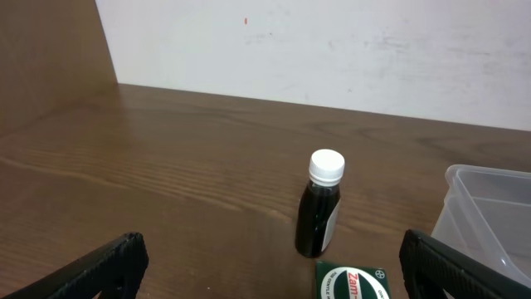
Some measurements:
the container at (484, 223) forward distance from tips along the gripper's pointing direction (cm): 8.1
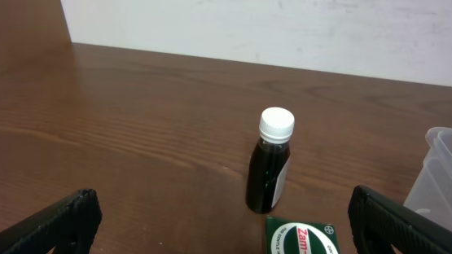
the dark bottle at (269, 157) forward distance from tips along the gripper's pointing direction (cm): 12.8
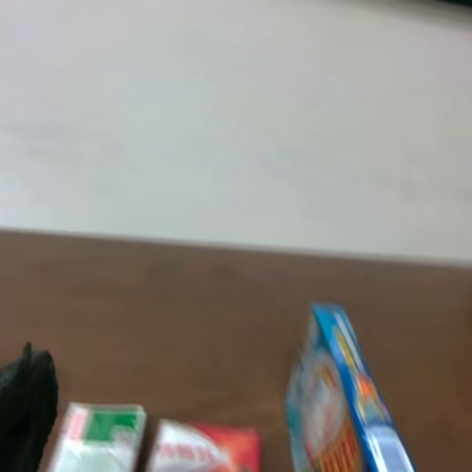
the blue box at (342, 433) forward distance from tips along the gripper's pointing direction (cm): 10.2
